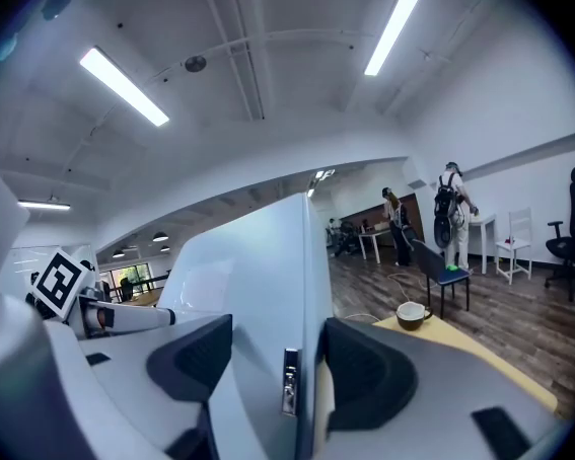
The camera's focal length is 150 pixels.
Need depth of the cup at (x=411, y=313) from the camera. Round it.
0.4 metres

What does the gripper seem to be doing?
It seems to be gripping or reaching around the edge of a large pale panel with a metal fitting on it.

Please report the distance between the lens and point (x=232, y=133). Round it.
2.6 metres

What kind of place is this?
It is a large indoor room with white walls and a dark wood-look floor.

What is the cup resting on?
a light yellowish tabletop

What is the Euclidean distance between the cup at (x=411, y=313) and point (x=171, y=149)? Round it.
4.1 metres

From the camera, how far is point (x=301, y=116)? Round it.
2.7 metres

